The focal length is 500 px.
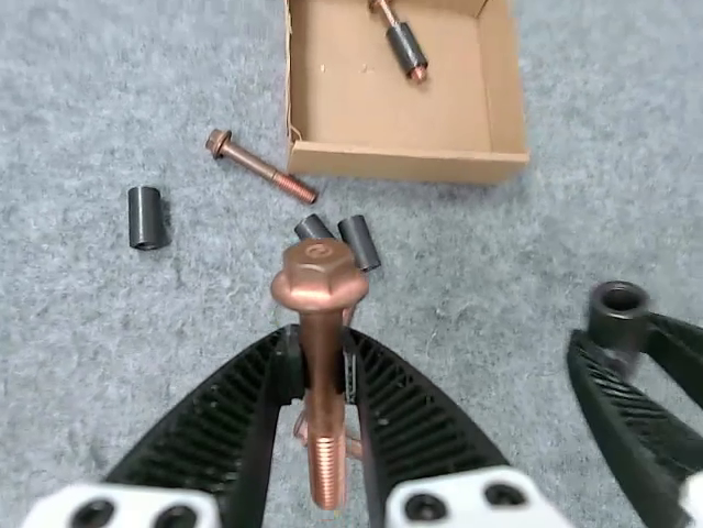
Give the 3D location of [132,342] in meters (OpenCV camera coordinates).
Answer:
(-0.114, 0.047, 0.279)

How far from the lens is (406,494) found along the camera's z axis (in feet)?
0.244

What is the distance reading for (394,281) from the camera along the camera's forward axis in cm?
32.0

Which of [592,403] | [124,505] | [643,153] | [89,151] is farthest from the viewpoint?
[643,153]

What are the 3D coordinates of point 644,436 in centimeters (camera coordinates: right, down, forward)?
(8.6, 5.0, 14.0)

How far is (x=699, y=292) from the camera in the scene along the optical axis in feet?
1.174

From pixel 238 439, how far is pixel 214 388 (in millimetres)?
17

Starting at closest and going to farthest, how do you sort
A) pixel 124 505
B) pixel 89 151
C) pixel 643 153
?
pixel 124 505, pixel 89 151, pixel 643 153

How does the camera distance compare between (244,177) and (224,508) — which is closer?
(224,508)

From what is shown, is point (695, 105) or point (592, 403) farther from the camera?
point (695, 105)

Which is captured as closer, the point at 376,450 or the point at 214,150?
the point at 376,450

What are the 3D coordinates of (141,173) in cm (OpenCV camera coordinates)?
(-12.2, -5.2, 31.2)

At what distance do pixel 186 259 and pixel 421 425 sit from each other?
0.232 m

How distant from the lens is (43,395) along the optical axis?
0.264 meters

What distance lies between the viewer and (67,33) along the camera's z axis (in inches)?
13.18

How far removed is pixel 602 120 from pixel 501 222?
0.418 feet

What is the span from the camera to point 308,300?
0.373 feet

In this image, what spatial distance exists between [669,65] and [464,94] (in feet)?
0.626

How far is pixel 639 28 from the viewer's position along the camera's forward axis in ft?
1.365

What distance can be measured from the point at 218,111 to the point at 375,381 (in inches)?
10.63

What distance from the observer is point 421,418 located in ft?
0.317

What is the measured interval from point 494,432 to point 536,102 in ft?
0.799

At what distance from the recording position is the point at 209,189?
31.6 cm
